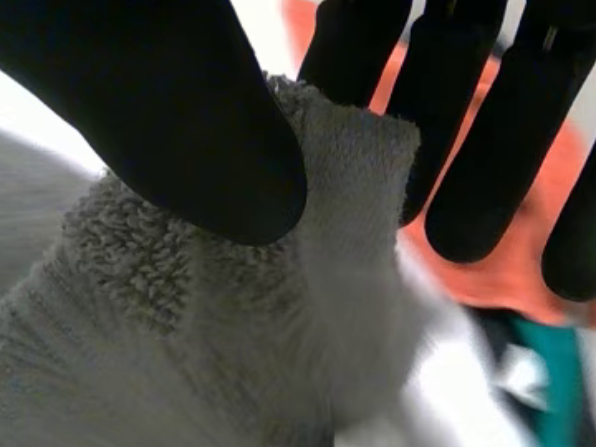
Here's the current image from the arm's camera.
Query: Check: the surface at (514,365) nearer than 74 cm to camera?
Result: yep
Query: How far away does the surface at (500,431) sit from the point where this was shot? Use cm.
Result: 39.4
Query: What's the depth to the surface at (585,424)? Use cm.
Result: 47.3
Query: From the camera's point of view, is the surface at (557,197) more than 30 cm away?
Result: yep
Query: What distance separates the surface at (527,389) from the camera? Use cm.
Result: 41.6
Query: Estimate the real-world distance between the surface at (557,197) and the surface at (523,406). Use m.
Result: 0.160
